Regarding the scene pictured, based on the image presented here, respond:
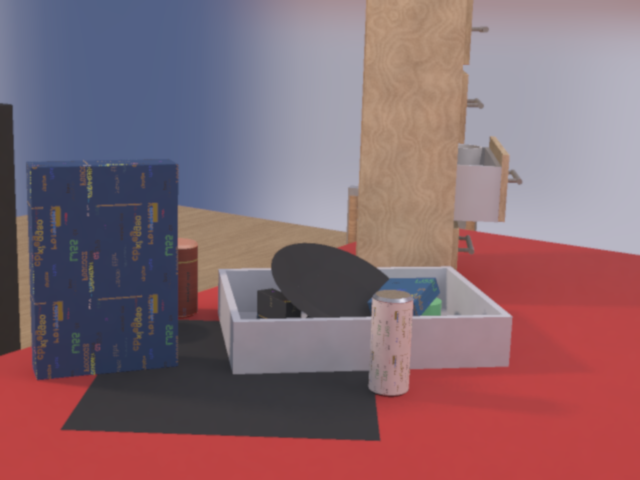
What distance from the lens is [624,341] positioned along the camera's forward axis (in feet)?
5.184

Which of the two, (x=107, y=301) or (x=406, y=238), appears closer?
(x=107, y=301)

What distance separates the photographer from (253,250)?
607.6cm

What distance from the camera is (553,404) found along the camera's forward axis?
1303 mm

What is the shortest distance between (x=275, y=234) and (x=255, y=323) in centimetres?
519.6

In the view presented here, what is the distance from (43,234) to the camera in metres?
1.291

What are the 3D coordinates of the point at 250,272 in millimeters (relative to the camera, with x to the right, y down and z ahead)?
(-115, 54, 1649)

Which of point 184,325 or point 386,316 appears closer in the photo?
point 386,316

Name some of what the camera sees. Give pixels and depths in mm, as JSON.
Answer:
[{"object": "plate", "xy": [326, 280], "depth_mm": 1548}, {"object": "box", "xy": [102, 266], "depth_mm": 1329}]

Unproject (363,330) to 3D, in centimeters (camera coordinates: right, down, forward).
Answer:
(6.1, 12.7, 139.5)

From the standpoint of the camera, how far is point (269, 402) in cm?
127.8

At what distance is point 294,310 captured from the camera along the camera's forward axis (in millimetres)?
1469

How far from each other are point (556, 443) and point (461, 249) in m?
0.711

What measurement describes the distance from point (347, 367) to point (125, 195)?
39.0 cm

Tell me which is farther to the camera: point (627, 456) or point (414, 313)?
point (414, 313)

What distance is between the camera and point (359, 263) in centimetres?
160.9

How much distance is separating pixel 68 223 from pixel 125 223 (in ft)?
0.244

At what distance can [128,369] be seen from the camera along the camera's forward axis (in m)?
1.372
